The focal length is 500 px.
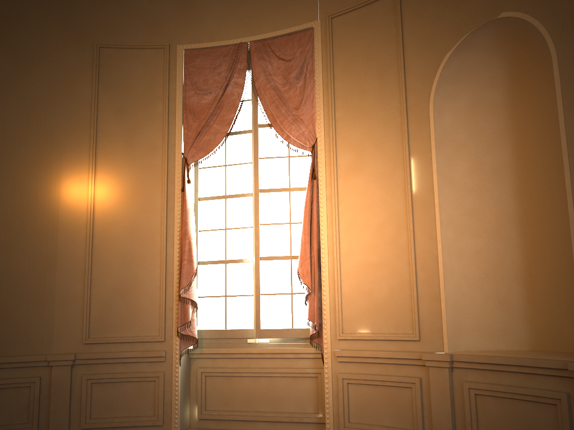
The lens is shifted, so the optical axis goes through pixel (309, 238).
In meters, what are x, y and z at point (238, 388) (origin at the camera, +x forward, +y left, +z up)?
(4.46, 0.64, -1.35)

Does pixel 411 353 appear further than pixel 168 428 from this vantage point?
No

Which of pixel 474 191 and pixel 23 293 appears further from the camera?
pixel 23 293

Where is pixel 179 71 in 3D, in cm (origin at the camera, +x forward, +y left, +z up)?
(474, 124, 159)

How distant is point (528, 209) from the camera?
3564mm

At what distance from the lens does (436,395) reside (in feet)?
11.2

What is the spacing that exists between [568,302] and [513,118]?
4.56 ft

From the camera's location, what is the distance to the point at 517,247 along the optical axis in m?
3.59

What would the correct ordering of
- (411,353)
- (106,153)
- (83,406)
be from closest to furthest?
1. (411,353)
2. (83,406)
3. (106,153)

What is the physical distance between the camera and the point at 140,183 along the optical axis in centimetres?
459

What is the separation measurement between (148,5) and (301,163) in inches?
86.7

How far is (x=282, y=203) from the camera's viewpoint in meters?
4.51

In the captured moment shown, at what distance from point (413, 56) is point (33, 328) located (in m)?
3.87

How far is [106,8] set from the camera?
481 cm

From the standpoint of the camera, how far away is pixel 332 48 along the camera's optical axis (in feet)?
14.2

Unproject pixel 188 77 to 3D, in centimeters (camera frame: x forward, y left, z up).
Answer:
(474, 116, 153)

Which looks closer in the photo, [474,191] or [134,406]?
[474,191]

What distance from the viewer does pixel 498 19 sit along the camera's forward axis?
3.37 m

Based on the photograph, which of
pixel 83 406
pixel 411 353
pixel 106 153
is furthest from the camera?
pixel 106 153

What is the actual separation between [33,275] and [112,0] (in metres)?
2.72

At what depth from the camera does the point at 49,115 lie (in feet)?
14.9

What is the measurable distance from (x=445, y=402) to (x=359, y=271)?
1163 millimetres

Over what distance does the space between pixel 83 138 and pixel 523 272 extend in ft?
12.9
